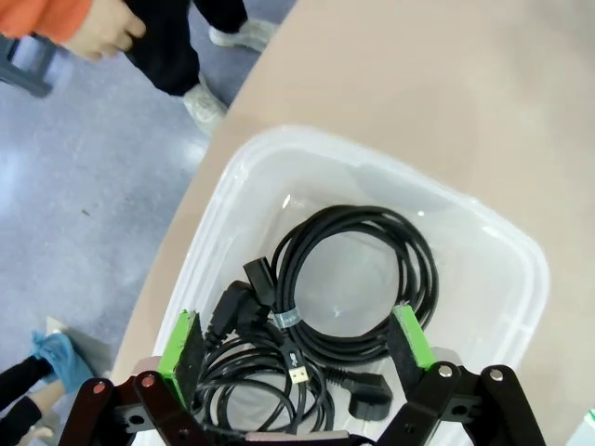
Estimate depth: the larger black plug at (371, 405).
243 mm

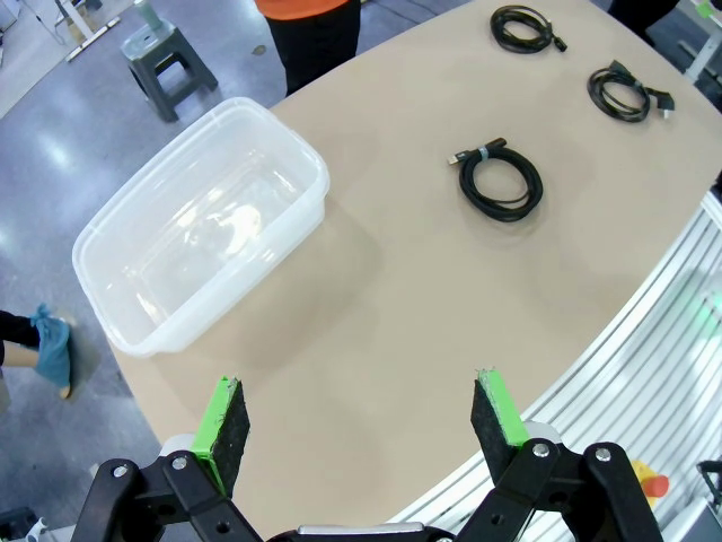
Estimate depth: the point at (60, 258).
1640 mm

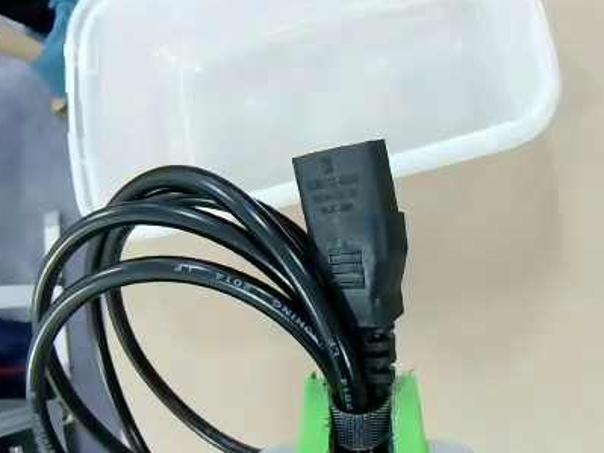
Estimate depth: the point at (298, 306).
132 mm

